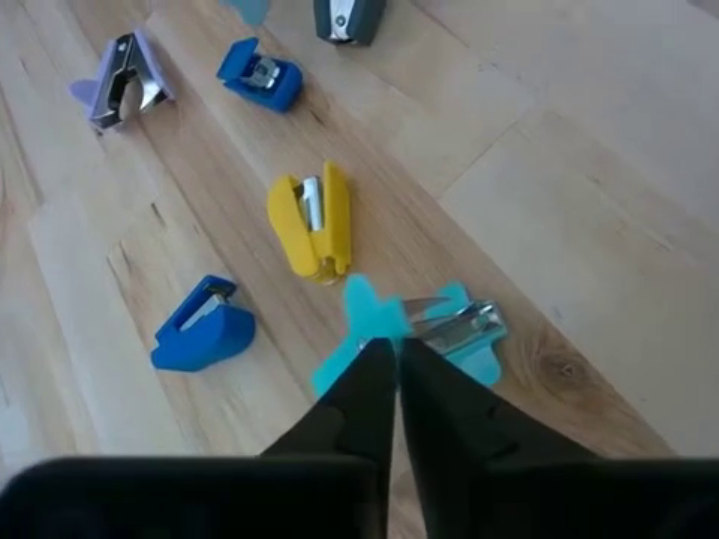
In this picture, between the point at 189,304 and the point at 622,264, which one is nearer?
the point at 622,264

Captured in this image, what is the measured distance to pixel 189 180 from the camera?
0.712 ft

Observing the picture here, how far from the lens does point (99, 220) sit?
0.796ft

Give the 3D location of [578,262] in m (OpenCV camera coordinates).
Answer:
(0.061, -0.002, 0.134)

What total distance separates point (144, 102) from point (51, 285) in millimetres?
109

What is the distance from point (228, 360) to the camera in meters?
0.185

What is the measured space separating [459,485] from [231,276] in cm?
14.5

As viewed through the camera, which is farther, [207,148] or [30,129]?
[30,129]

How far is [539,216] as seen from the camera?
14.2 centimetres

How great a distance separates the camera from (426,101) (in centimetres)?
16.8

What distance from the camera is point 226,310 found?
17.2 cm

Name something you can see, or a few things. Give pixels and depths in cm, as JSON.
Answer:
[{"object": "teal stapler remover", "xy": [462, 333], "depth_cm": 13.5}, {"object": "yellow stapler", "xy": [313, 225], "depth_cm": 16.2}, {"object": "silver stapler remover", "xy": [117, 83], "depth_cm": 23.6}]

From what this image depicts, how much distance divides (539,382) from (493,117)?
3.26 inches

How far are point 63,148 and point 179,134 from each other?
9.7 cm

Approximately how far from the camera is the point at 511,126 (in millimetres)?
152

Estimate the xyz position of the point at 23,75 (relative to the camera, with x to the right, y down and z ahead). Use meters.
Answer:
(-0.224, -0.129, 0.318)

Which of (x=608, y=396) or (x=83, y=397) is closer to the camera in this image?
(x=608, y=396)

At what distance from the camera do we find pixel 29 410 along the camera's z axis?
0.238 metres
